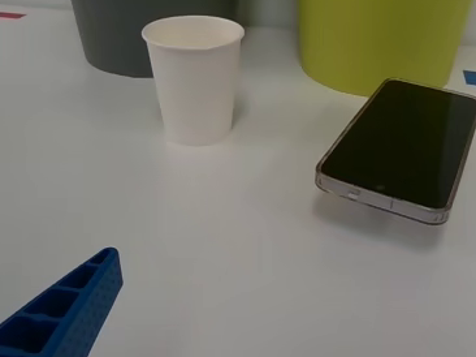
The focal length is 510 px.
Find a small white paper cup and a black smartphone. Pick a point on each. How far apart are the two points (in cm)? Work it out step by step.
Small white paper cup: pixel (195, 72), depth ≈ 35.0 cm
Black smartphone: pixel (410, 150), depth ≈ 32.5 cm
Offset across the image ≈ 15.1 cm
Depth offset = 35.0 - 32.5 = 2.5 cm
Total distance = √(offset across the image² + depth offset²) = √(15.1² + 2.5²) = 15.3 cm
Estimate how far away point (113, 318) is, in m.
0.25
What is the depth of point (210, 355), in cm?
23.1
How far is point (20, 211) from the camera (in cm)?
31.0
